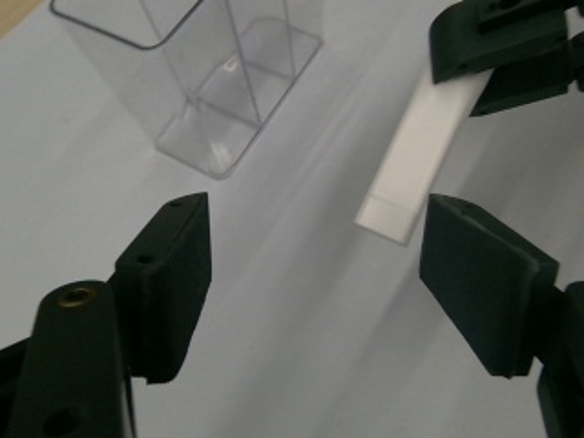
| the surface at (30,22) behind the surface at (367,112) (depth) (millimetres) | 62 |
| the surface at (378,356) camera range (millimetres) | 193 |
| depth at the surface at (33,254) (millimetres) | 233 |
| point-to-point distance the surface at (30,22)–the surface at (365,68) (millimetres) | 268 |
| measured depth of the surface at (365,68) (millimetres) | 264 |
